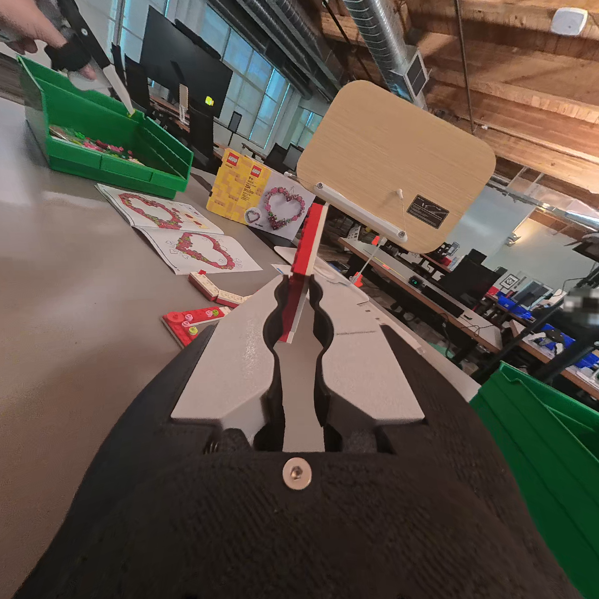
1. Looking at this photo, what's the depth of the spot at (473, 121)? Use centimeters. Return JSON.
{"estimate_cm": 435.3}
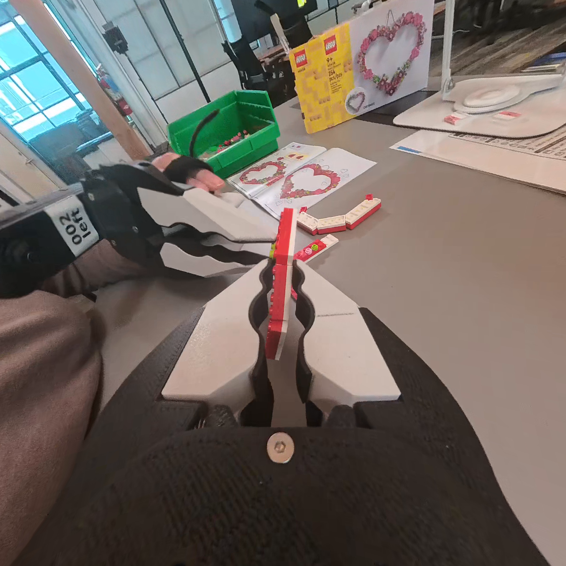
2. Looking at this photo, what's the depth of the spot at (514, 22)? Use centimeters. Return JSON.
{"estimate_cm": 280.6}
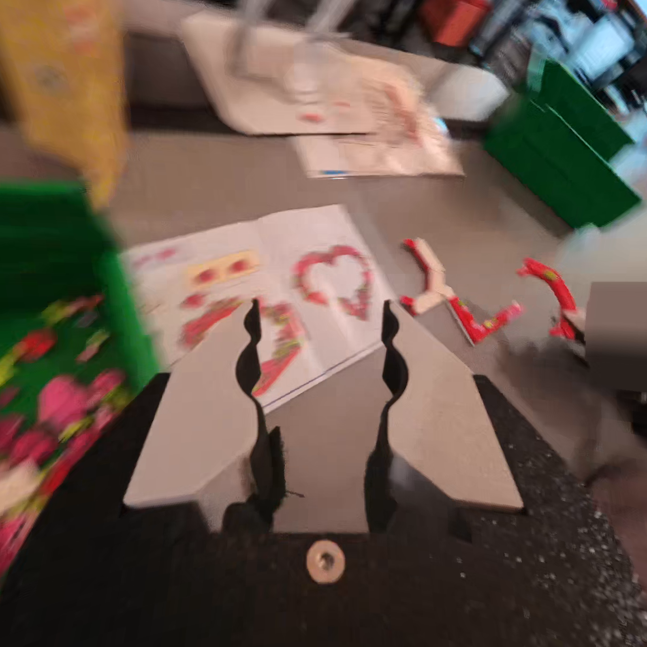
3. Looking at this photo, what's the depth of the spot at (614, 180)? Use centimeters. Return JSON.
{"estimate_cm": 54.8}
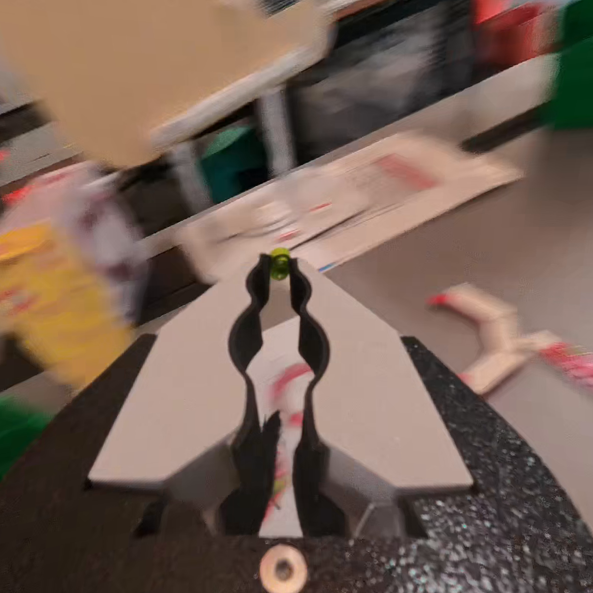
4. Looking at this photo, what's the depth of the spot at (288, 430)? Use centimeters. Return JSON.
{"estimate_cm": 28.9}
